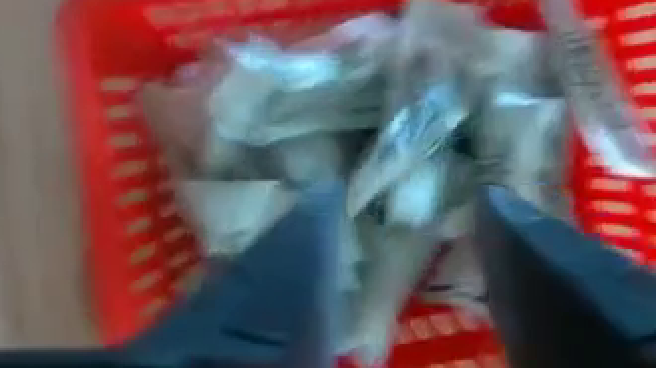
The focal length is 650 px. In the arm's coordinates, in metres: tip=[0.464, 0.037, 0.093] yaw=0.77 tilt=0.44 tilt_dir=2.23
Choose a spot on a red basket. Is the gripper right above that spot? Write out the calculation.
Red basket: at (136, 20)
Going straight down, the gripper lands at: (386, 191)
Gap right in the picture ≈ -0.061 m
Gap up in the picture ≈ 0.041 m
Picture right, in the arm's axes = (cos(yaw), sin(yaw)) = (cos(0.77), sin(0.77)) = (0.718, 0.696)
Picture up, in the arm's axes = (-sin(yaw), cos(yaw)) = (-0.696, 0.718)
Move = gap right × picture right + gap up × picture up = -0.061 × (0.718, 0.696) + 0.041 × (-0.696, 0.718) = (-0.072, -0.013) m
Target = tip + move = (0.464, 0.037) + (-0.072, -0.013) = (0.392, 0.024) m
Length of the move = √((-0.072)² + (-0.013)²) = 0.073 m
Lined up (within 0.02 m)? 0.073 ≥ 0.02, so no
